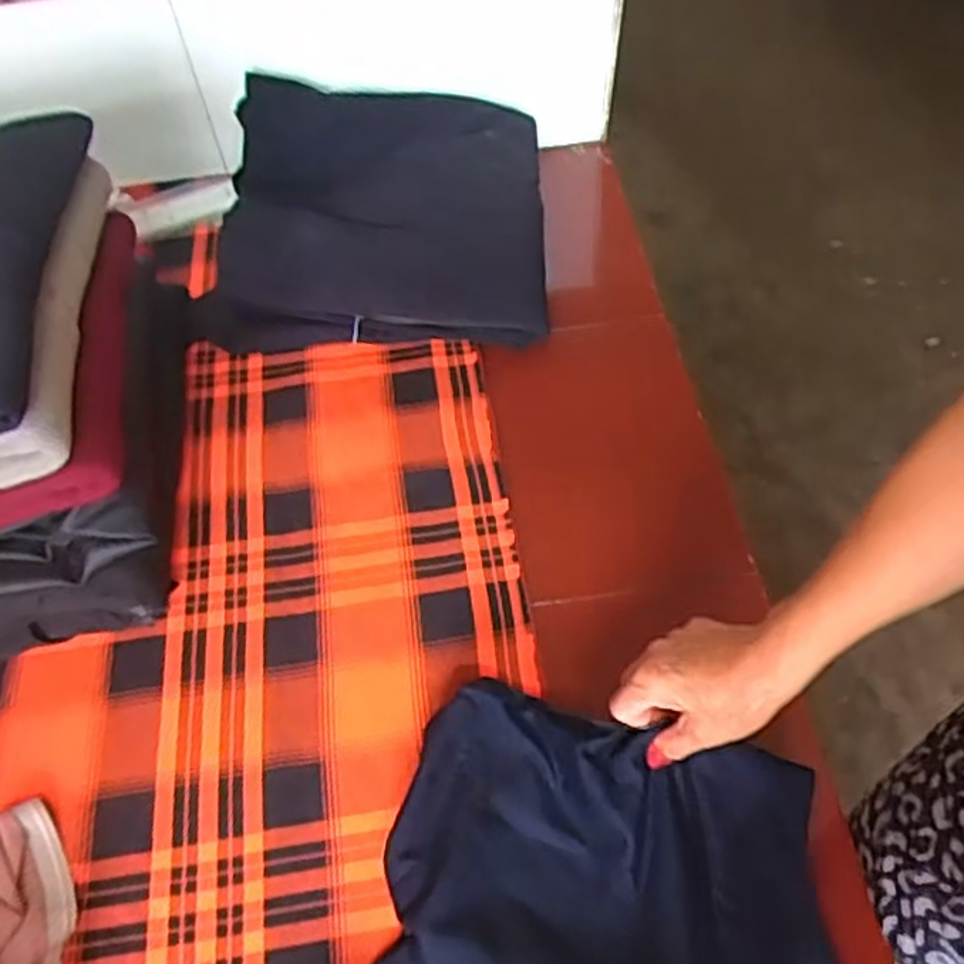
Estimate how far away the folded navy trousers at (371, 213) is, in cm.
87.0
